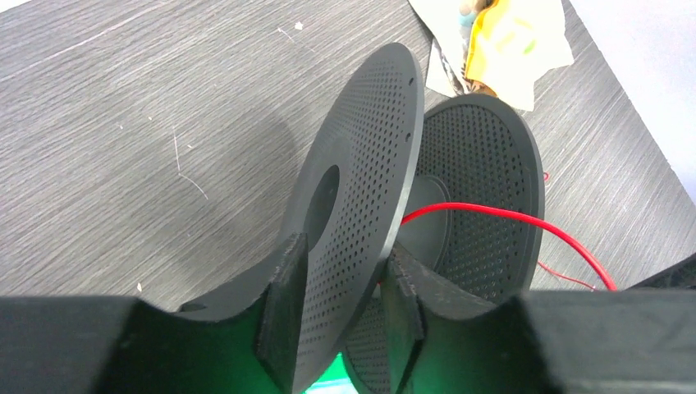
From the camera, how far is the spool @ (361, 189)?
142 mm
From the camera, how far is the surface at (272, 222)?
298 mm
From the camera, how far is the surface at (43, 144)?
245 mm
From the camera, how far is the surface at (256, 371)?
68 mm
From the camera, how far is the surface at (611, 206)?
475 mm
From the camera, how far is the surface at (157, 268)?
261 mm
